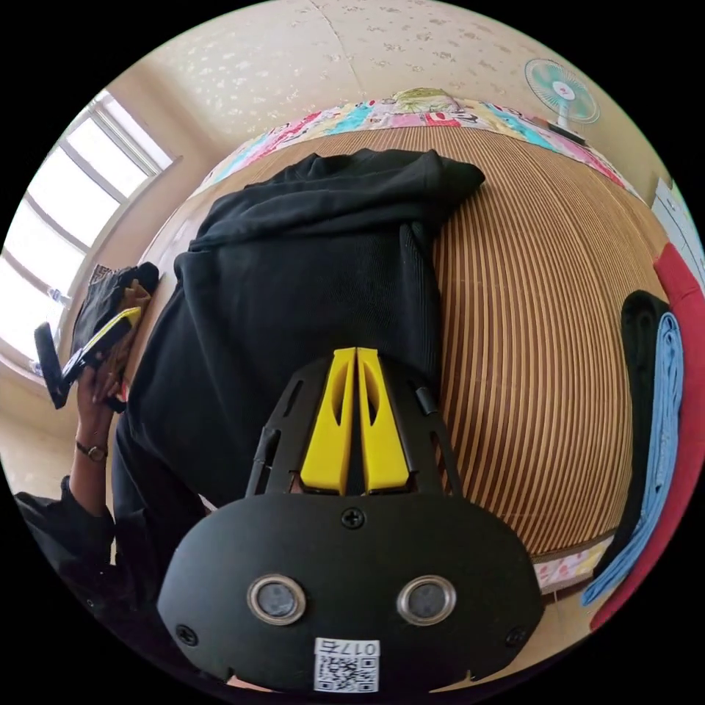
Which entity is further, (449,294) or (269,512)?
(449,294)

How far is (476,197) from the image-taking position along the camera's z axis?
0.211m

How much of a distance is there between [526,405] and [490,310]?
9.1 centimetres

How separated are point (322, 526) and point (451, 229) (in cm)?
28.8

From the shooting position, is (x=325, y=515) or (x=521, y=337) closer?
(x=325, y=515)

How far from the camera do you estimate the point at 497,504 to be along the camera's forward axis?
11.2 centimetres

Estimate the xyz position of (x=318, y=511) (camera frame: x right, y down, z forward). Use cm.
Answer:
(-0.8, 4.1, 4.7)

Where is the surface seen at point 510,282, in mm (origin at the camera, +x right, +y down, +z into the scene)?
(163, -78, 164)

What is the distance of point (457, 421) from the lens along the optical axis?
0.474 feet

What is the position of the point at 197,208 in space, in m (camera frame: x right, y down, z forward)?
(-0.616, -0.611, 0.566)

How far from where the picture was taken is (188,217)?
572 mm

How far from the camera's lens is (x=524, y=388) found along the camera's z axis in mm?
134

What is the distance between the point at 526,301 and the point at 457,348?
0.309 feet

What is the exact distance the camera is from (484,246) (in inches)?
7.26

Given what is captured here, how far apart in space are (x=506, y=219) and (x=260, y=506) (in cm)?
35.0

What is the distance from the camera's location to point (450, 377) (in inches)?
6.22

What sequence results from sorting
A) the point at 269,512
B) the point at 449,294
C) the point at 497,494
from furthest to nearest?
the point at 449,294 > the point at 497,494 > the point at 269,512

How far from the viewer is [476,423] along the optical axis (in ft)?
0.456

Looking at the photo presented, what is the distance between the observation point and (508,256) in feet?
0.564

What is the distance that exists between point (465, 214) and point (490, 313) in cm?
15.4

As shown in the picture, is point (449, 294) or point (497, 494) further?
point (449, 294)

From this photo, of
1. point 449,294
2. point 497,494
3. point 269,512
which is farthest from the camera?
point 449,294

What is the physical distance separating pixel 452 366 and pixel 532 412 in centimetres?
8.1
